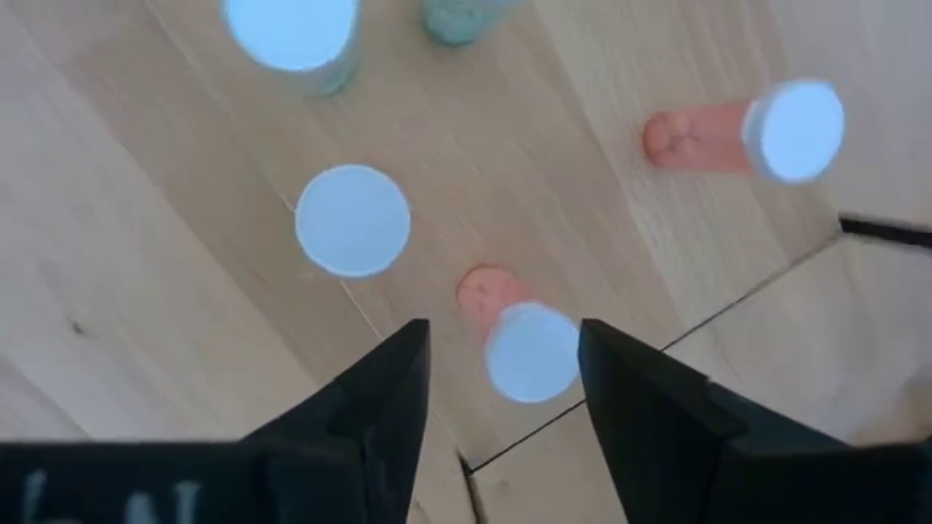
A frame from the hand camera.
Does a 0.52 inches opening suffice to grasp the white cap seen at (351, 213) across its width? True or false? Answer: False.
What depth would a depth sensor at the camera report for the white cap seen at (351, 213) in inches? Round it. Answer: 4
